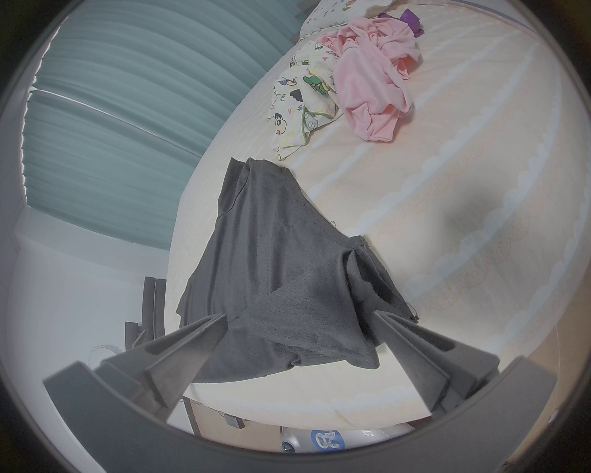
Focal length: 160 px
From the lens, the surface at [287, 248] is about 0.203 m away.
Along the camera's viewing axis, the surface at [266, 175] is 0.252 m out.
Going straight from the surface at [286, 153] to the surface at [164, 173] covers 1.806 m.
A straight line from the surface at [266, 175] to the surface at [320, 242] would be 0.153 m long.
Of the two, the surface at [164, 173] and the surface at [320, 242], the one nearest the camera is the surface at [320, 242].
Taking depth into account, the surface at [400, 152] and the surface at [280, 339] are 0.237 m apart.
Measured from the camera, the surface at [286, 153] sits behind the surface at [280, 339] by 0.116 m.
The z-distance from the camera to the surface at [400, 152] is 0.140 m.
